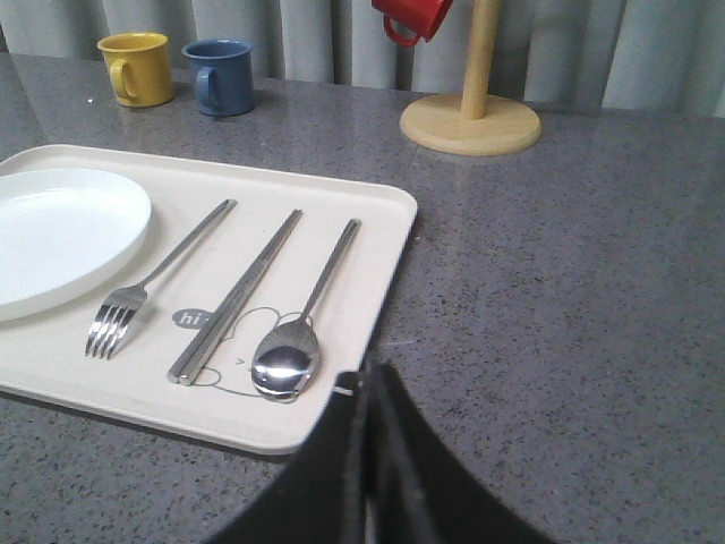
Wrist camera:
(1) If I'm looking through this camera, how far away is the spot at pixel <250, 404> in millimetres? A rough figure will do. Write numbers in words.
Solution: Three hundred millimetres.
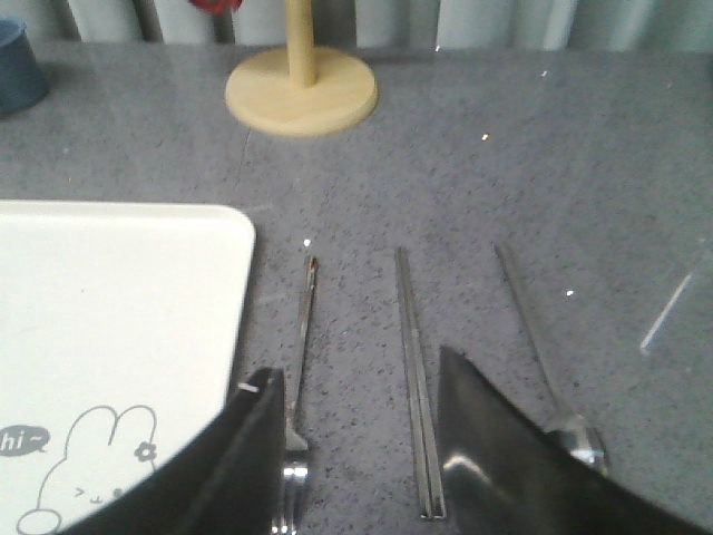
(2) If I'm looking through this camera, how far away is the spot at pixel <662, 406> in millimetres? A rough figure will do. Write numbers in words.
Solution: Three hundred twenty-nine millimetres.
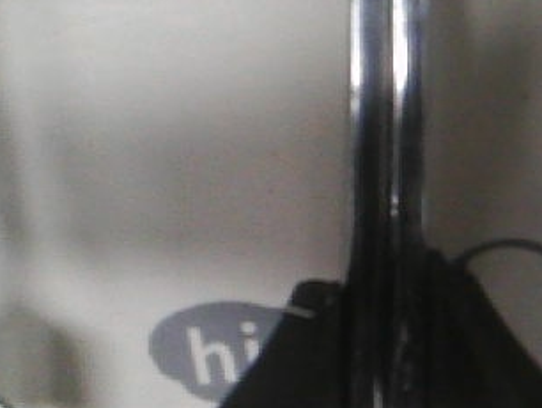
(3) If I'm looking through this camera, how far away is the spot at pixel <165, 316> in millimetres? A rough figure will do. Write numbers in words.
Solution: One hundred forty-one millimetres.
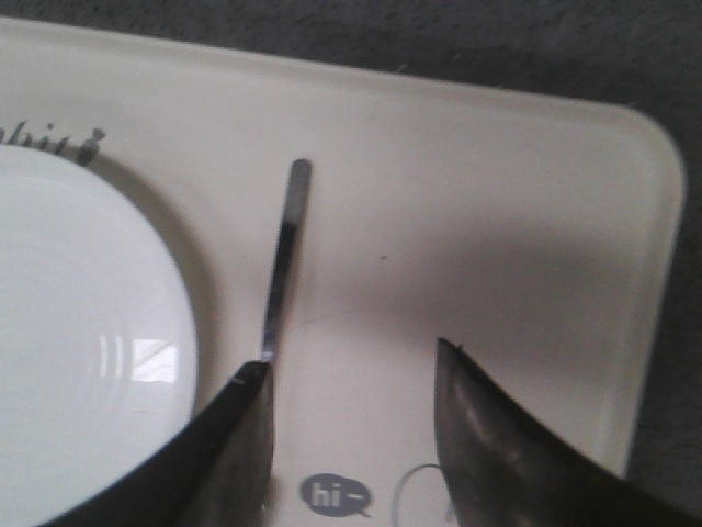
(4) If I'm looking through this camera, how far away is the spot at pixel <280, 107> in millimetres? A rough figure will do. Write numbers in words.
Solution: Two hundred thirty-five millimetres.
